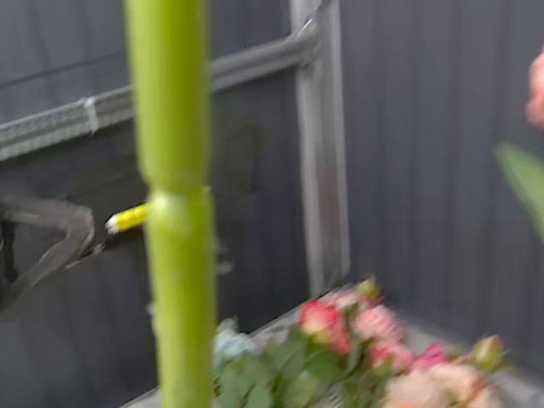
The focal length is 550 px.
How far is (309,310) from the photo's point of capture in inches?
30.38

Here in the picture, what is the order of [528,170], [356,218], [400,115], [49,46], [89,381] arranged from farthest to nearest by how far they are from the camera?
[356,218]
[400,115]
[89,381]
[49,46]
[528,170]

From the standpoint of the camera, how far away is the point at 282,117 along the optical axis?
2.834 feet

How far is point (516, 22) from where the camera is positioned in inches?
25.99

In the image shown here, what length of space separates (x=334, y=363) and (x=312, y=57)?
41.1 cm

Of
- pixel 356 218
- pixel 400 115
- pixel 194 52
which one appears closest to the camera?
pixel 194 52

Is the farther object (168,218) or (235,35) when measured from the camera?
(235,35)

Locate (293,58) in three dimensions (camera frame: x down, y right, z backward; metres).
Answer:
(-0.191, 0.022, -0.827)

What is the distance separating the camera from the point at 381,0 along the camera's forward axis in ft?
2.560

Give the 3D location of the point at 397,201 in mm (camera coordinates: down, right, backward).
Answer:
(0, 173, -861)

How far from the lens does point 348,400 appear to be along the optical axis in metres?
0.681

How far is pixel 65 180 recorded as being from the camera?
650 millimetres

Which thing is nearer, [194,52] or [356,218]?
[194,52]

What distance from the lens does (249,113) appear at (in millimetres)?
820

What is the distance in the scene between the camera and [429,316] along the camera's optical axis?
2.883 ft

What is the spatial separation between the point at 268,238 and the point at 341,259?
5.81 inches

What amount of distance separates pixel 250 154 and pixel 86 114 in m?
0.273

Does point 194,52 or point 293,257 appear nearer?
point 194,52

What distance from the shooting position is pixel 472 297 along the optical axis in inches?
31.89

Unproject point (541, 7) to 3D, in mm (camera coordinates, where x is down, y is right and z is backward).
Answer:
(-182, 262, -637)

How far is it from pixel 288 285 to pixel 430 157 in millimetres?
311

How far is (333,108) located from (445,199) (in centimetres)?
21.0

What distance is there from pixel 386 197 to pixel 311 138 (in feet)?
0.464
